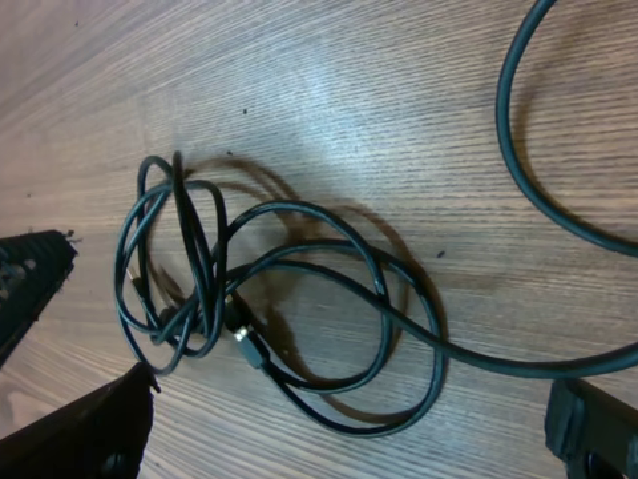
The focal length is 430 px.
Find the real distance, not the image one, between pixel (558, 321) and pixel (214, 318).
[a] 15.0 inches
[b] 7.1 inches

b

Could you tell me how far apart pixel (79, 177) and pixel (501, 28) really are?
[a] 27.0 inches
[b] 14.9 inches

b

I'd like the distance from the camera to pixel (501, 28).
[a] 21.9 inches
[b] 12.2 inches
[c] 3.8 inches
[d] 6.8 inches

d

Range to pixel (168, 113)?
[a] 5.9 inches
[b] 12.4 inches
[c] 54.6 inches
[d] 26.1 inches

b

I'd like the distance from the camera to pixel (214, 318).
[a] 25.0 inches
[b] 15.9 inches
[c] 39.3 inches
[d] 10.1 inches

d

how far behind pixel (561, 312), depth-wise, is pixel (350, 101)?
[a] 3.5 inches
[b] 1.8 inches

b

